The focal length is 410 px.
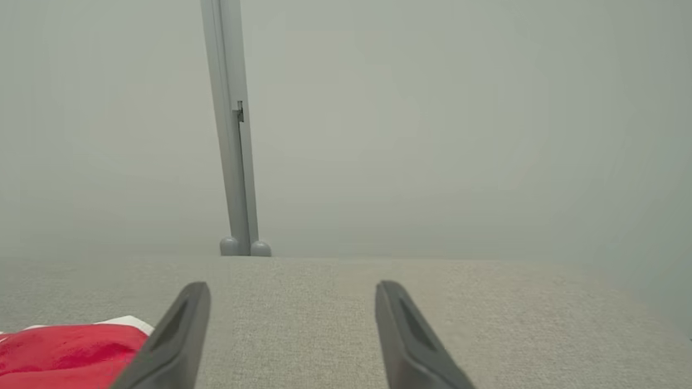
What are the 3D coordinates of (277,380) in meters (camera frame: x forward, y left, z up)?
(0.287, 0.050, -0.139)

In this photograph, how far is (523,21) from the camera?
0.657 metres

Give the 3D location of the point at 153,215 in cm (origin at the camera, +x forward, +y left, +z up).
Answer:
(77.8, 38.6, -3.9)

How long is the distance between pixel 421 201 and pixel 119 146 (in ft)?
1.843

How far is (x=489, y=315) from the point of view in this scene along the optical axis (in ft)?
1.274

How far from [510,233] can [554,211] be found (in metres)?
0.077

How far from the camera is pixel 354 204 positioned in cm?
75.9

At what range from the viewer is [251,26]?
2.151 ft

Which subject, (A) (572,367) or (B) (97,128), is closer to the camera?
(A) (572,367)

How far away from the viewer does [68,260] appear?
1.515ft

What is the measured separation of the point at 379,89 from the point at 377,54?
0.166 feet

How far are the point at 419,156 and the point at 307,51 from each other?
9.76 inches

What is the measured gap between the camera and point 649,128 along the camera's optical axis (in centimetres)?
70.9

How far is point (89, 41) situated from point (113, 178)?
0.240 meters

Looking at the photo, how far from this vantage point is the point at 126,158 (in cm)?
73.7

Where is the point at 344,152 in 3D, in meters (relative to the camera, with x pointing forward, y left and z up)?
(0.725, 0.005, 0.070)

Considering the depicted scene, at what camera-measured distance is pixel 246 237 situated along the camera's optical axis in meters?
0.805

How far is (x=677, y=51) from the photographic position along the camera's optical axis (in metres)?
0.668

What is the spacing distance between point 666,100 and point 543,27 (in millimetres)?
222

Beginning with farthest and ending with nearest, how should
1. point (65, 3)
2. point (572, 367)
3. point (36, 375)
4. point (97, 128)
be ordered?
1. point (97, 128)
2. point (65, 3)
3. point (572, 367)
4. point (36, 375)

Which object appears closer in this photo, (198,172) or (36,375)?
(36,375)

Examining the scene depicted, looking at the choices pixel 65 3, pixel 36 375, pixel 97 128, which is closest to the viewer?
pixel 36 375

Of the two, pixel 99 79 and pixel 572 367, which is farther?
pixel 99 79
